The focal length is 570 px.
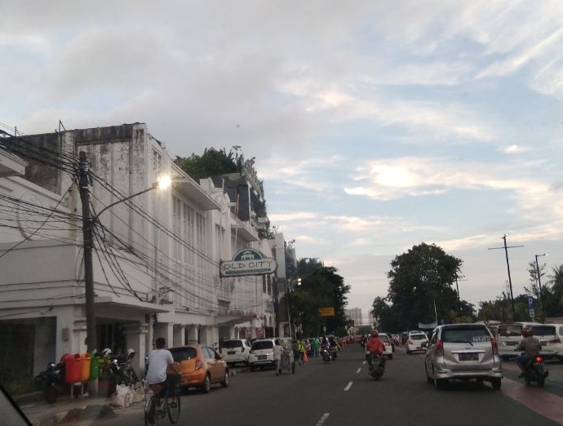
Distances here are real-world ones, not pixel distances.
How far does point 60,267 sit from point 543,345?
1969 cm

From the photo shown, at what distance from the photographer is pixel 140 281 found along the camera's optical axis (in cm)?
2615

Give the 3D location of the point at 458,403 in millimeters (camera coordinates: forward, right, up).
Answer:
(11871, 3707, -3980)

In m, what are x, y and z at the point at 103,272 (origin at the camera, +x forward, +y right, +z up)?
(22.08, -6.90, -2.32)

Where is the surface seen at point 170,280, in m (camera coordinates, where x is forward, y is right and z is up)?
(30.23, -5.91, -3.57)

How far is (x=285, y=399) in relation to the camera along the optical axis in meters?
14.0

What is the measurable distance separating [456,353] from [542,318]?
39981 mm

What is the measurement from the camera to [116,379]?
17481 millimetres

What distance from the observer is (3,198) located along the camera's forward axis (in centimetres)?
2048

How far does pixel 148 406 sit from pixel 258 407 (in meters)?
2.95

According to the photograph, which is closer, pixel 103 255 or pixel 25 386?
pixel 25 386

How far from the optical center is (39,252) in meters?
20.7

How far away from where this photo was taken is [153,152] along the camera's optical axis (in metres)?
30.2

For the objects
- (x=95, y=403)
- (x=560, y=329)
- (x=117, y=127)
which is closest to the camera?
(x=95, y=403)

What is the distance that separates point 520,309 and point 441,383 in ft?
168

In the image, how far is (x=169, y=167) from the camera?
103ft

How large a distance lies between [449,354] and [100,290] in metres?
13.3

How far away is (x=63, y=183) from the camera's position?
1137 inches

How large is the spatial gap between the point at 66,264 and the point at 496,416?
1552 centimetres

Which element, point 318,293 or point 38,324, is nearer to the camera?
point 38,324

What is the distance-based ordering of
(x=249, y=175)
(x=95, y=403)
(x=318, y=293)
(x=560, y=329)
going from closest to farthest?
(x=95, y=403)
(x=560, y=329)
(x=249, y=175)
(x=318, y=293)

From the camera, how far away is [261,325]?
56766 millimetres

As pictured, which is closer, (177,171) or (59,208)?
(59,208)
